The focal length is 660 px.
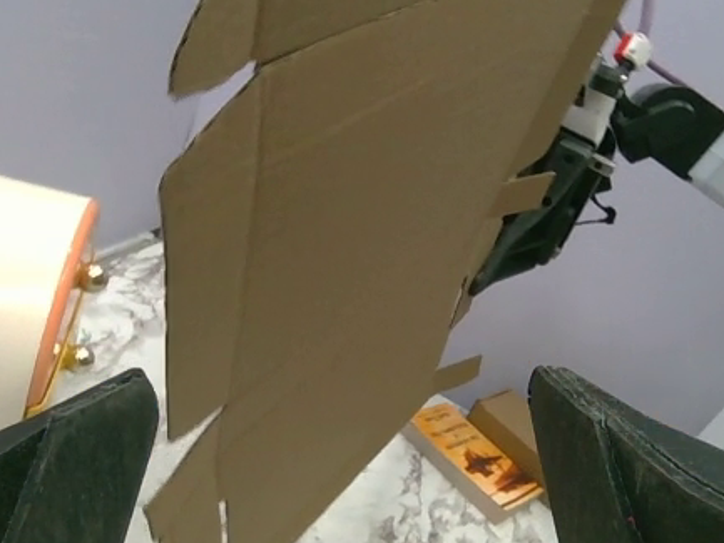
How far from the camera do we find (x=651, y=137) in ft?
1.633

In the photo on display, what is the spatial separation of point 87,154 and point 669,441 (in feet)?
2.747

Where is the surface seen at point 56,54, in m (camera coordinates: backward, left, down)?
(-0.693, 0.318, -0.226)

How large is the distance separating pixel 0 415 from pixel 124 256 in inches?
23.10

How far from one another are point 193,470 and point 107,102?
68.7 centimetres

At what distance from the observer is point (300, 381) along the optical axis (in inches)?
10.65

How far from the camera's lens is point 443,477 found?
2.607 ft

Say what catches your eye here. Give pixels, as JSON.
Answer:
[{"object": "sheet", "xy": [351, 241]}]

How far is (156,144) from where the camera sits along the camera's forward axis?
954mm

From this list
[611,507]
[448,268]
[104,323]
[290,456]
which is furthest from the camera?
[104,323]

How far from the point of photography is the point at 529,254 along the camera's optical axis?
0.490m

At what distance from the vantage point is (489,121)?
0.259m

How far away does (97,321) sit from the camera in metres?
0.787

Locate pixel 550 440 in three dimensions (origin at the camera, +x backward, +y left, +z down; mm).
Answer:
(-133, -39, 35)

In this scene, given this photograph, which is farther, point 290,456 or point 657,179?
point 657,179

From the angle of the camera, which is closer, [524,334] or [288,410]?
[288,410]

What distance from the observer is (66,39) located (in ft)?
2.280

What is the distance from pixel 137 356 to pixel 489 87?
2.050 ft
